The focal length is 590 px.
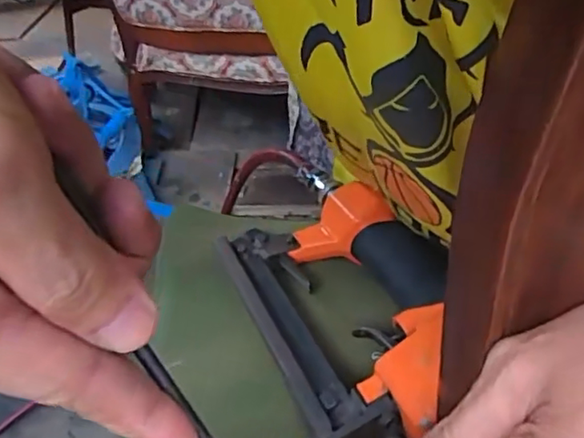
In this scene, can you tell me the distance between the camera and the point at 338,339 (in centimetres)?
37.0

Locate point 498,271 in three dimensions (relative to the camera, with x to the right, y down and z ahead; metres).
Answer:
(0.070, 0.018, 0.201)

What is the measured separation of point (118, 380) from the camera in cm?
16.7

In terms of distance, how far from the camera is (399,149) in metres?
0.276

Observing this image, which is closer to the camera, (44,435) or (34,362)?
(34,362)

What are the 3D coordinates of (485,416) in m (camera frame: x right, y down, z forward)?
(0.063, 0.064, 0.199)

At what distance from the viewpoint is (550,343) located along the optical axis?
0.639 feet

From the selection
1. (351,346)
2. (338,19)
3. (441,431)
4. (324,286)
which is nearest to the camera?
(441,431)

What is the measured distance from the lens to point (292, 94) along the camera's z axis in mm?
1594

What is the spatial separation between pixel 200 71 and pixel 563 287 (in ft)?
5.066

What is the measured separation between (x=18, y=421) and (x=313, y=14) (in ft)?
4.025

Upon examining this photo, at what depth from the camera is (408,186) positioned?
12.03 inches

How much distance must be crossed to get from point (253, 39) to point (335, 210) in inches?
51.48

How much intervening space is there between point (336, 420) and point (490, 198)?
16.3cm

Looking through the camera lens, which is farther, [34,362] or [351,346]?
[351,346]

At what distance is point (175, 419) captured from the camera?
0.179 meters

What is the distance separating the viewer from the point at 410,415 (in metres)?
0.297

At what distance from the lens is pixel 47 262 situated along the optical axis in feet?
0.461

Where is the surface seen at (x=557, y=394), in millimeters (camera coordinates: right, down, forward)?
(79, 52, 181)

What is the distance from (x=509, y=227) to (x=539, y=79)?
4.9 cm

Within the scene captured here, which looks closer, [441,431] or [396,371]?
[441,431]

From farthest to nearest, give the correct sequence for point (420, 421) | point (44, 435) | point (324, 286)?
point (44, 435) > point (324, 286) > point (420, 421)

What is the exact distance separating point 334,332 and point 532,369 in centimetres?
19.1
